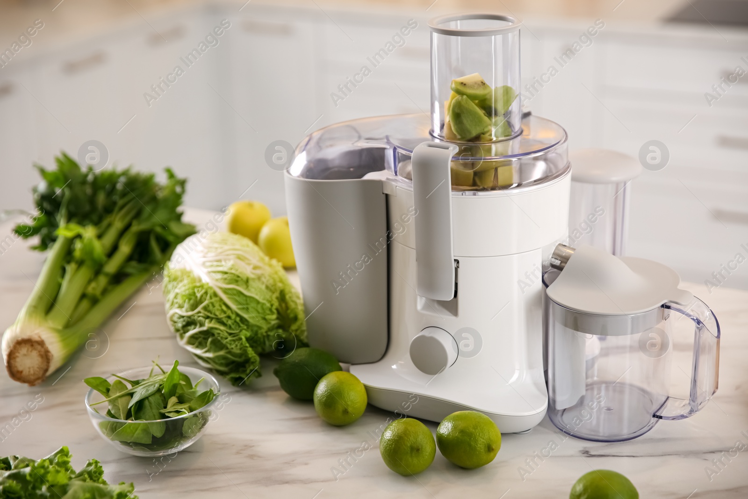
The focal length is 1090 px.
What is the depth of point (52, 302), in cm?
128.1
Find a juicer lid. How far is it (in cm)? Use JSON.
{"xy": [411, 132], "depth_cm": 115.3}
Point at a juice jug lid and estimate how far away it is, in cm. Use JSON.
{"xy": [615, 284], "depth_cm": 105.8}
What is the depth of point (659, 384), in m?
1.094
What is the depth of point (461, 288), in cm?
109.4
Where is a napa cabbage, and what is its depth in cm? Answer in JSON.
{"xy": [232, 304], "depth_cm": 120.4}
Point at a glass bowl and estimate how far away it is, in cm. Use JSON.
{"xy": [174, 426], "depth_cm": 105.2}
